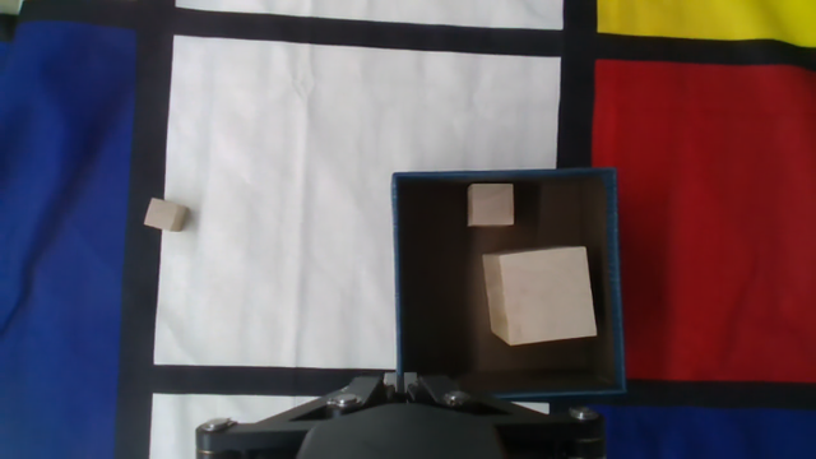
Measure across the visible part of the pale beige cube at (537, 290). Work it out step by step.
Actual size ≈ 5.9 cm
Opposite edges: (533, 251), (544, 340)
Apparent size = √((544 − 533)² + (340 − 251)²) = 90 px
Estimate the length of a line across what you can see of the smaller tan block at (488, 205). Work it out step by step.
Actual size ≈ 3.2 cm
Opposite edges: (468, 205), (513, 205)
Apparent size = 513 − 468 = 45 px
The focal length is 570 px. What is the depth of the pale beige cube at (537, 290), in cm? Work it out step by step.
Distance from the camera = focal length × actual size / apparent size = 570 × 5.9 / 90 = 37.4 cm
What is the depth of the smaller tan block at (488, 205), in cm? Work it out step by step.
Distance from the camera = focal length × actual size / apparent size = 570 × 3.2 / 45 = 40.5 cm
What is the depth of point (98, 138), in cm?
42.5
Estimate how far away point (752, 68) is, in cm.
45.6
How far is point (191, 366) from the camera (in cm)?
42.4
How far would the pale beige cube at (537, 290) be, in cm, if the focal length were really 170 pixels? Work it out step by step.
Distance from the camera = focal length × actual size / apparent size = 170 × 5.9 / 90 = 11.1 cm
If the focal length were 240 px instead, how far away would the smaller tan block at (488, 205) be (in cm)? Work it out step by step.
Distance from the camera = focal length × actual size / apparent size = 240 × 3.2 / 45 = 17.1 cm
